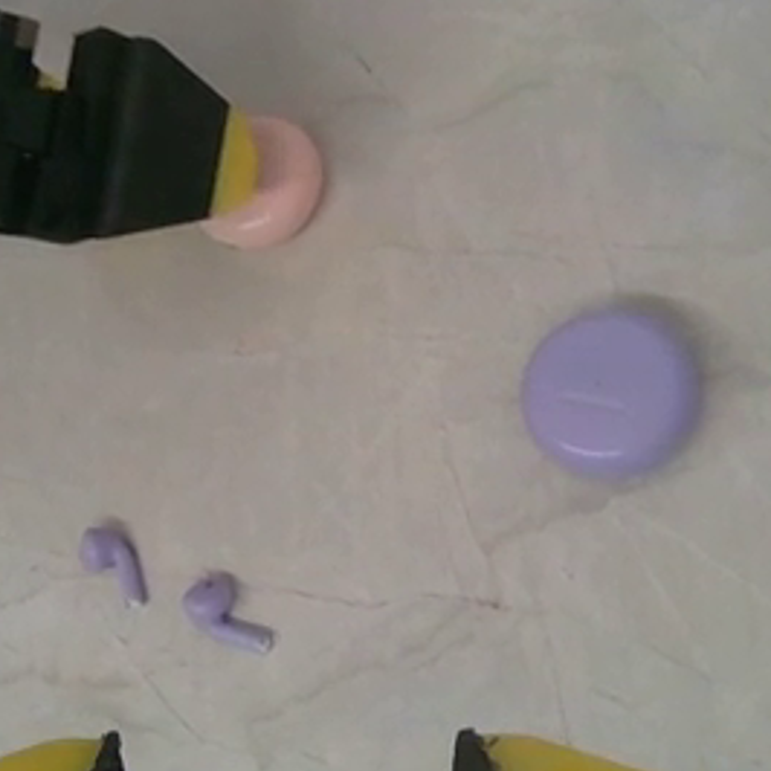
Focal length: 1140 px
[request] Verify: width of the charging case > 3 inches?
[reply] No
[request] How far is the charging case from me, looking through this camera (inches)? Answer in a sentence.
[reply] The charging case appears at a camera distance of 12.6 inches.
